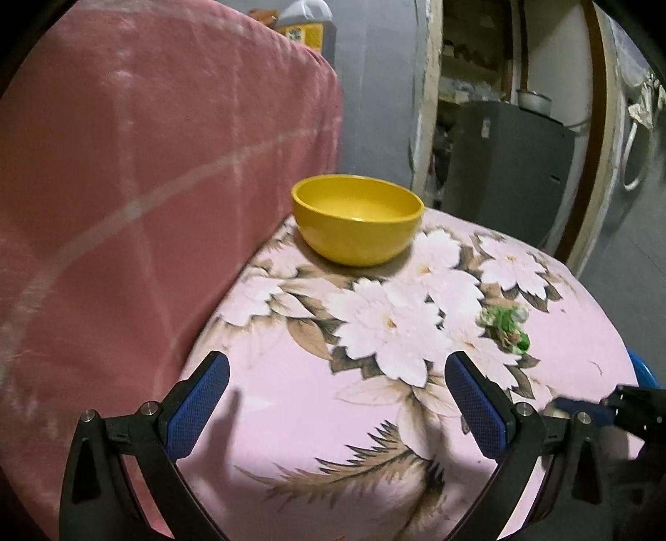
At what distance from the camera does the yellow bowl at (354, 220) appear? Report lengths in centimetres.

20.4 cm

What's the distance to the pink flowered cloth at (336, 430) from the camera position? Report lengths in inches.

4.8 in

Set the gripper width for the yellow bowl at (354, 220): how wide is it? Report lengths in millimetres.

117 mm

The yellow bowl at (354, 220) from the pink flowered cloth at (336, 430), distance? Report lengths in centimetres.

15.5 cm

